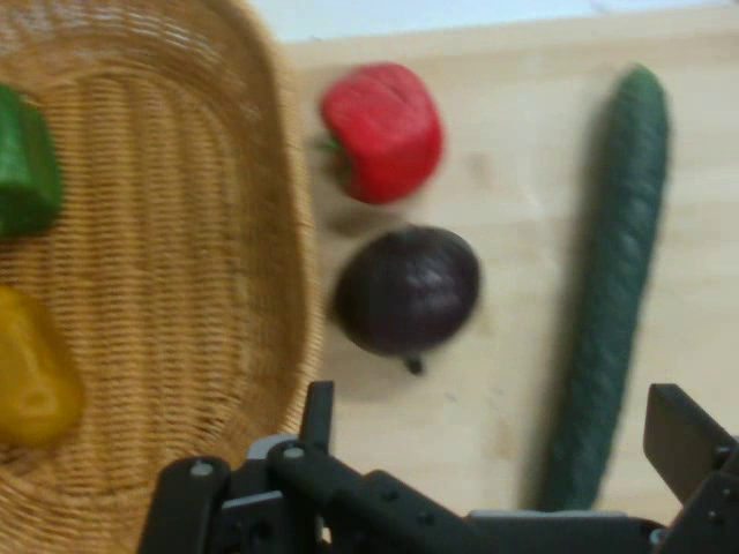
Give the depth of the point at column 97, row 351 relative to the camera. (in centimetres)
approx. 40.6 centimetres
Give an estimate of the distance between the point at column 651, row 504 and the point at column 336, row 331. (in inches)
approx. 7.8 inches
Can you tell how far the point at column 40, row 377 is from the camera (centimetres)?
approx. 36.0 centimetres
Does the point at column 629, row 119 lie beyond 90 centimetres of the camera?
no
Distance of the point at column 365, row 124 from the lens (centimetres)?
approx. 38.1 centimetres
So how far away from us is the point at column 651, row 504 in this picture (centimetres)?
approx. 38.7 centimetres
